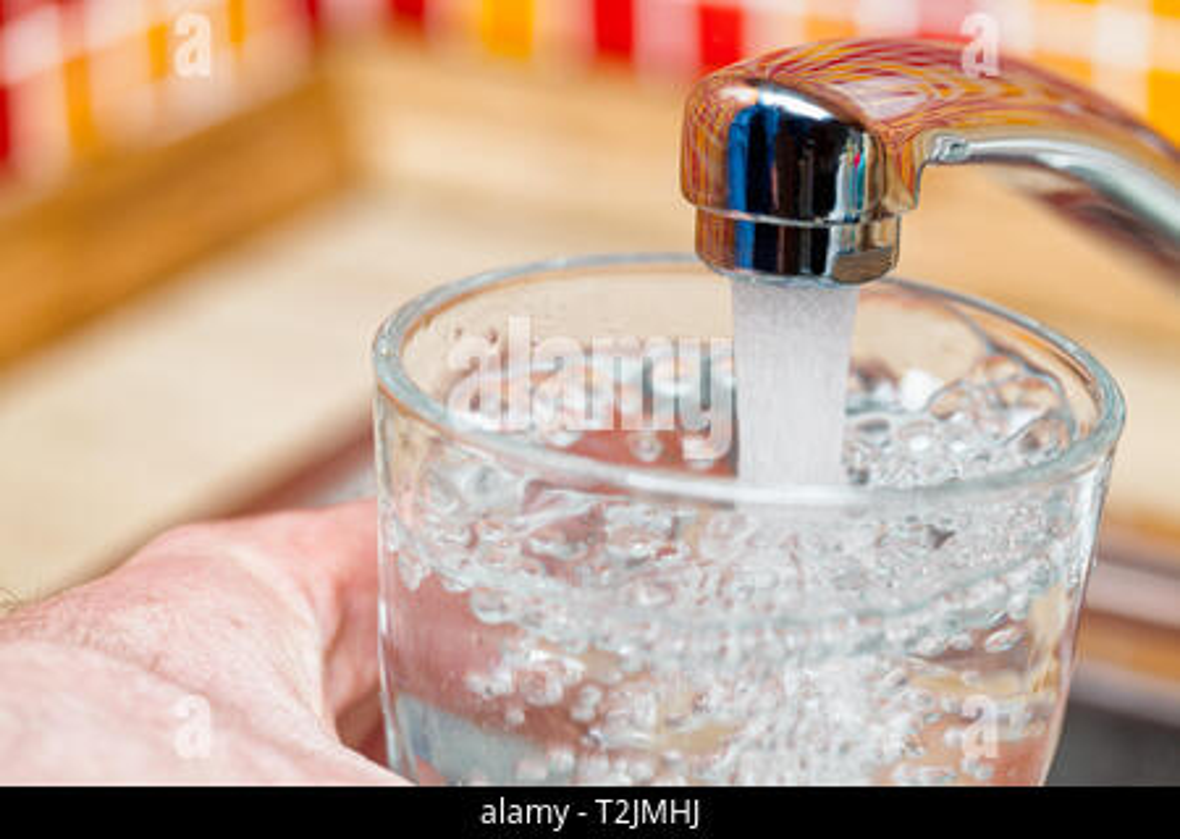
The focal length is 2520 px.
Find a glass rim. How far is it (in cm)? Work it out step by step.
Location: (704, 483)
Opposite edges: (378, 373), (1113, 447)
Apparent span = √((1113 − 378)² + (447 − 373)²) = 739 px
True span ≈ 8.2 cm
Depth = focal length × true span ÷ apparent span = 2520 × 8.2 ÷ 739 = 28.0 cm
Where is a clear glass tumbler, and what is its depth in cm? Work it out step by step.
Location: (711, 570)
Opposite edges: (381, 523), (1089, 554)
Apparent span = √((1089 − 381)² + (554 − 523)²) = 709 px
True span ≈ 7.9 cm
Depth = focal length × true span ÷ apparent span = 2520 × 7.9 ÷ 709 = 28.1 cm
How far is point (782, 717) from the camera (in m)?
0.28
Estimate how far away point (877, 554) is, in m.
0.27
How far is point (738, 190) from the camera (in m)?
0.28
